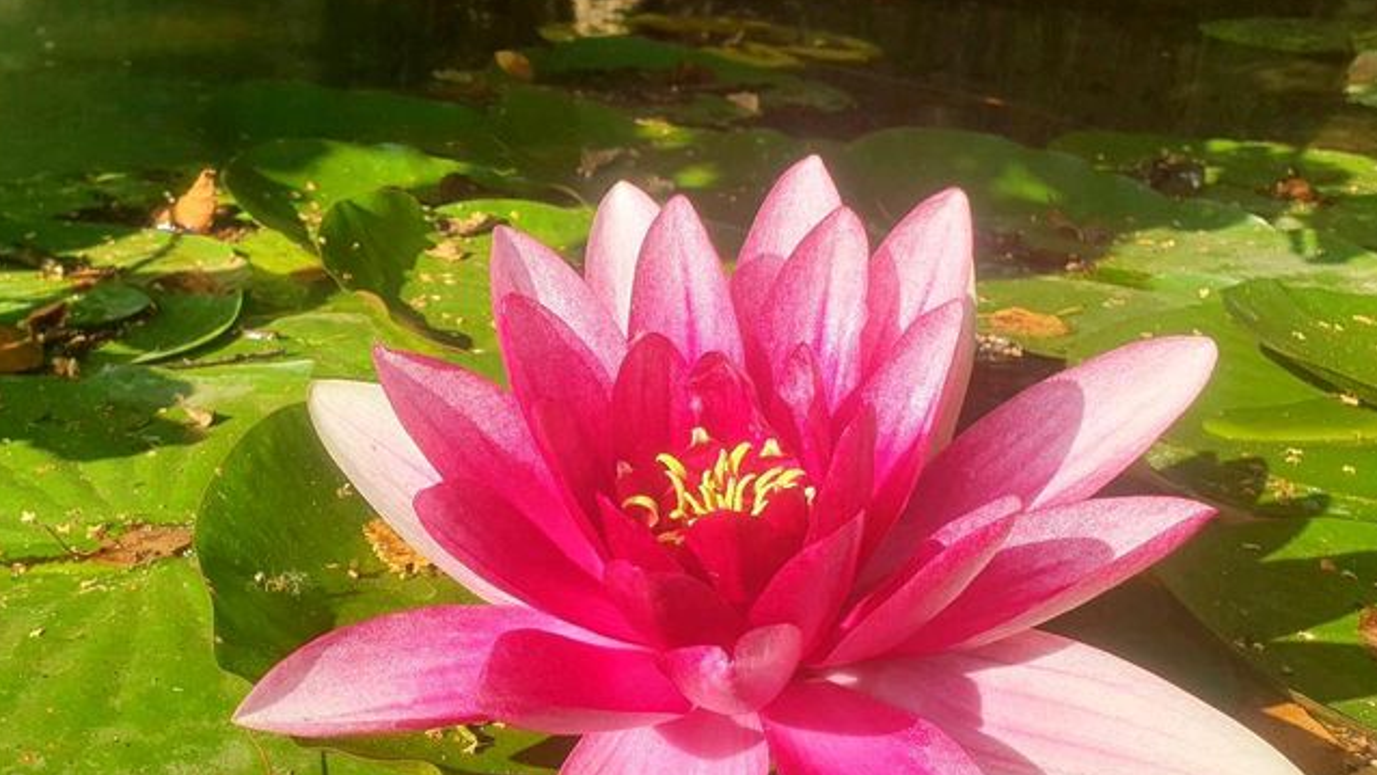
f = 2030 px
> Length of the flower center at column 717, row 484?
About 1.0 in.
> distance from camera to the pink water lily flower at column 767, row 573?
10.2 in, roughly.
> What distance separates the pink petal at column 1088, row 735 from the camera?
Maybe 9.8 in.
